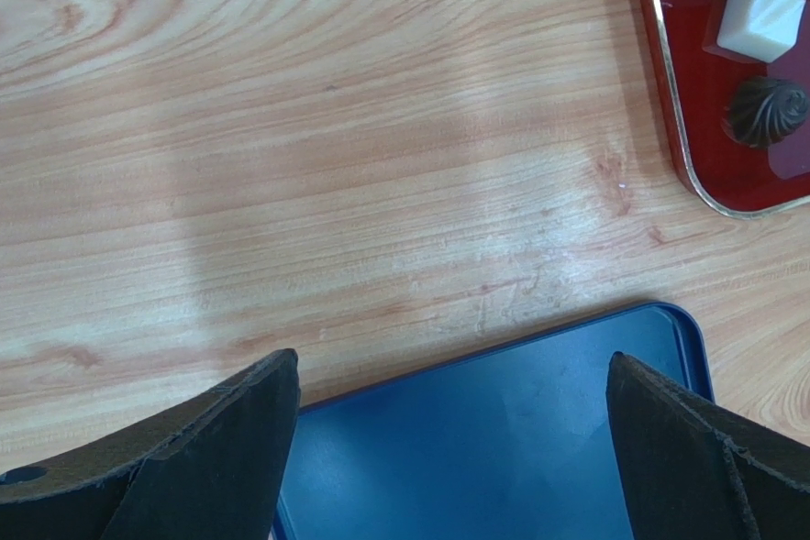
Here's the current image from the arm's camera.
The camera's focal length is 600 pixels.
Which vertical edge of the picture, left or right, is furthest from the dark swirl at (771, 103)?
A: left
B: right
A
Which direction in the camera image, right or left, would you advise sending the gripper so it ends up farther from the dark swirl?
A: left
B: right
A
